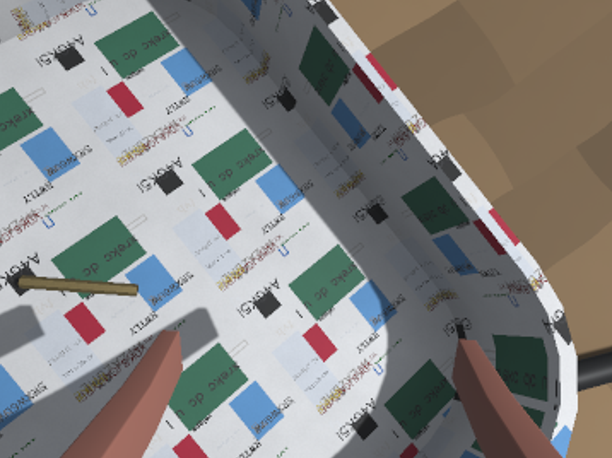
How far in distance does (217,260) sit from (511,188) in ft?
0.56

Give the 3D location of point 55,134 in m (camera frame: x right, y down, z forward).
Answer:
(-0.115, -0.044, 0.217)

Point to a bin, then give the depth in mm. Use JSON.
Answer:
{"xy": [231, 233], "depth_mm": 225}

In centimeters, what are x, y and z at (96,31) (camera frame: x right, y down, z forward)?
(-10.2, -9.6, 23.0)

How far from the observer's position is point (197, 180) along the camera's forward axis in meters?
0.23

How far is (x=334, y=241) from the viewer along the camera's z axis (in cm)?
23.5

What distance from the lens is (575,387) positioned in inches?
6.63

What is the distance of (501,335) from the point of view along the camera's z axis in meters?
0.20

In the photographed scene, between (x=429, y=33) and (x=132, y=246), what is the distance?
20.5 cm

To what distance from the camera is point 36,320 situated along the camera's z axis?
0.660 feet

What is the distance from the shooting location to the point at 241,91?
239 millimetres

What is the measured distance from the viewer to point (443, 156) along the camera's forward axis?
0.17 m

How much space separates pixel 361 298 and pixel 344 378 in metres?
0.04

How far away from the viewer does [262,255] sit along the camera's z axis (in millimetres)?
226
